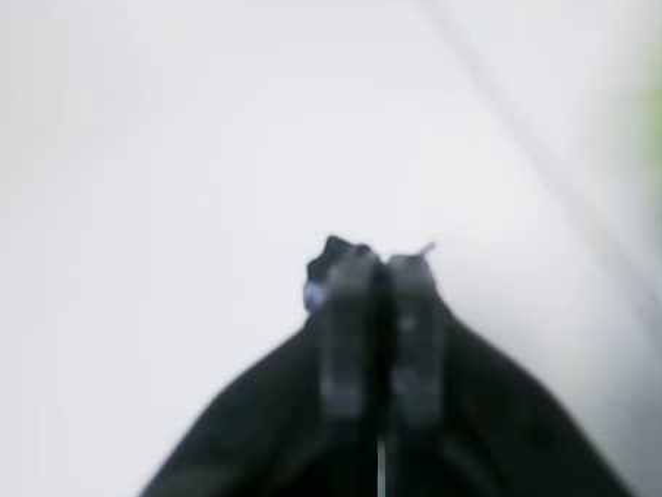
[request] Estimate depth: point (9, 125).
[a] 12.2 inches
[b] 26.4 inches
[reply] [a]
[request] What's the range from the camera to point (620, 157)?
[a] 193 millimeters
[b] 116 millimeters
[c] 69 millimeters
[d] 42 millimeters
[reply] [a]
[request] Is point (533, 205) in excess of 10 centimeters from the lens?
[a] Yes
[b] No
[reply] [a]
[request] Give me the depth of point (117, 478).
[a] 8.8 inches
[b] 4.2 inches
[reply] [a]
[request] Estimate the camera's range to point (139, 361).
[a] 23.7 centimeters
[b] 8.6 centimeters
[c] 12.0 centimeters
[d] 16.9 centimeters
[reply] [a]
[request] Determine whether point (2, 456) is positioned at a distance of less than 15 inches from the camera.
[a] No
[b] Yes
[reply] [b]
